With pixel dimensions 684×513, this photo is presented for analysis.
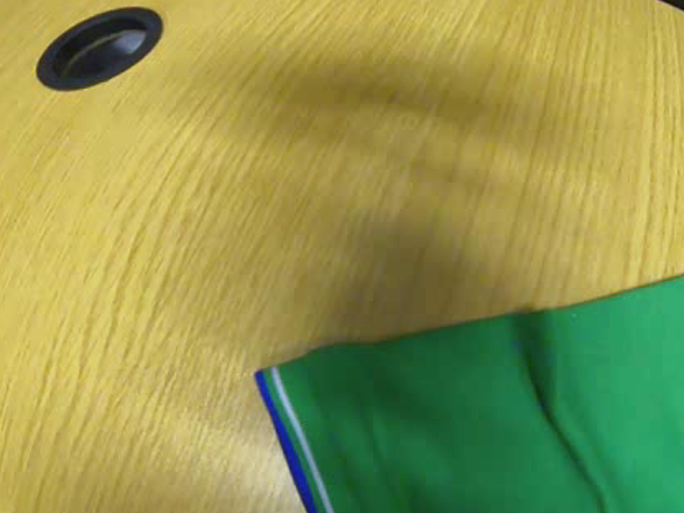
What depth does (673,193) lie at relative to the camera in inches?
6.07

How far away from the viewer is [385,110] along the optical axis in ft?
0.548

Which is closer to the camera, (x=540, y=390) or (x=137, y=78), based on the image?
(x=540, y=390)

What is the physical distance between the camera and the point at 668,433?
0.401ft

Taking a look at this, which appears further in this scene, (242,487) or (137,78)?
(137,78)

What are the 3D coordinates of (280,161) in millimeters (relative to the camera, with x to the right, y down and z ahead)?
(-19, -34, 161)

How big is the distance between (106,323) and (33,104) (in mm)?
117

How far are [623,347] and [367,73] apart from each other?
13.0 centimetres

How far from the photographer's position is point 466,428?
12.6 cm

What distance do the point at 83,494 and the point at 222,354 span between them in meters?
0.064

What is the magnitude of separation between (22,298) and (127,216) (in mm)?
46

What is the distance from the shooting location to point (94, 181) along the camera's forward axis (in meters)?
0.162

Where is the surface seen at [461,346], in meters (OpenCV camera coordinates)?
(0.032, 0.027, 0.135)

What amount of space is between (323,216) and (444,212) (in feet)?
0.115

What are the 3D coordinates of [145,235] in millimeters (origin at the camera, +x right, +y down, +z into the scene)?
(-59, -10, 153)

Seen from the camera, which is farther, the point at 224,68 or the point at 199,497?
the point at 224,68

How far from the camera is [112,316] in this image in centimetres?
14.4

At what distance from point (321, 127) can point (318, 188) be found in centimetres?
2.6

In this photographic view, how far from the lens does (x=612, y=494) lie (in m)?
0.116

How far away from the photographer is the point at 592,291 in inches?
5.58

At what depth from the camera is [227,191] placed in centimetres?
15.7
